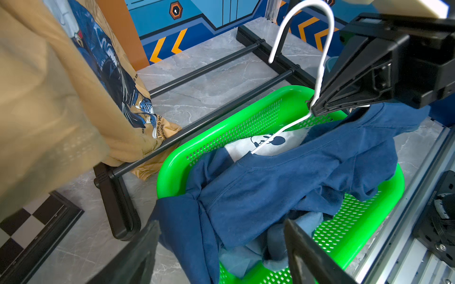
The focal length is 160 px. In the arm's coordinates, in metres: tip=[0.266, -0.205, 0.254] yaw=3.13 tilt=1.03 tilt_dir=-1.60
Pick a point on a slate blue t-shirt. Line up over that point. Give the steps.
Slate blue t-shirt: at (246, 256)
Going straight down, the gripper lands at: (219, 239)
Offset right in the picture ≈ 0.041 m
Offset up in the picture ≈ -0.020 m
Picture right, in the arm's axes = (cos(yaw), sin(yaw)) = (cos(3.13), sin(3.13)) = (-1.000, 0.012)
Picture up, in the arm's axes = (-sin(yaw), cos(yaw)) = (-0.012, -1.000)
Move = offset right × picture right + offset up × picture up = 0.041 × (-1.000, 0.012) + (-0.020) × (-0.012, -1.000) = (-0.041, 0.020) m
Goal = tip + move = (0.266, -0.205) + (-0.041, 0.020) = (0.225, -0.185) m
Length of the move = √((-0.041)² + 0.020²) = 0.046 m
Lined up to begin with (within 0.02 m)? 0.046 ≥ 0.02, so no
